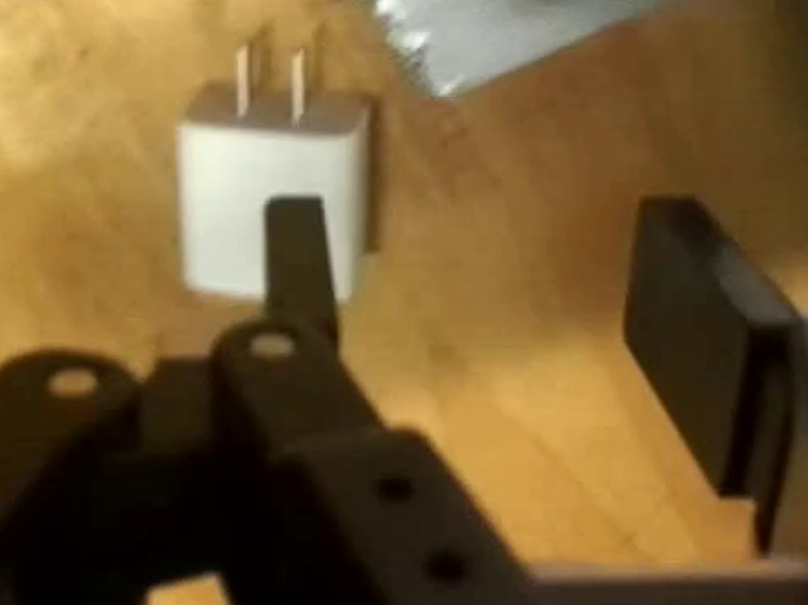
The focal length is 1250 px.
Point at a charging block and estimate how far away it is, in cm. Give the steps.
Location: (228, 208)
Endpoints: (178, 172), (367, 179)
Apparent size = √((367 - 178)² + (179 - 172)²) = 189 px
Real size ≈ 4.2 cm
Depth = focal length · real size / apparent size = 1250 · 4.2 / 189 = 27.8 cm
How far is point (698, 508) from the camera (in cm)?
32.0
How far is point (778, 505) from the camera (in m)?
0.126
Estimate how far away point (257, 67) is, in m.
0.296
